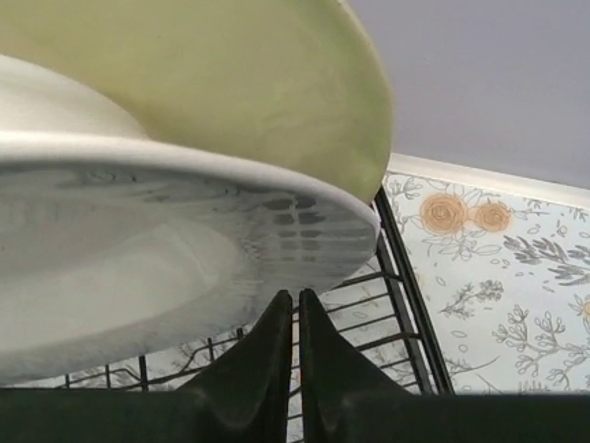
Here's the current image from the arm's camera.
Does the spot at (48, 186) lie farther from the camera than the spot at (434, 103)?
no

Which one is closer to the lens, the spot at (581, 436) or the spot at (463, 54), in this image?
the spot at (581, 436)

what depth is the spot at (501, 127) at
around 17.3 inches

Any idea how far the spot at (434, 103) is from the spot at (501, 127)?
around 2.3 inches

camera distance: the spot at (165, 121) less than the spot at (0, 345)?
yes

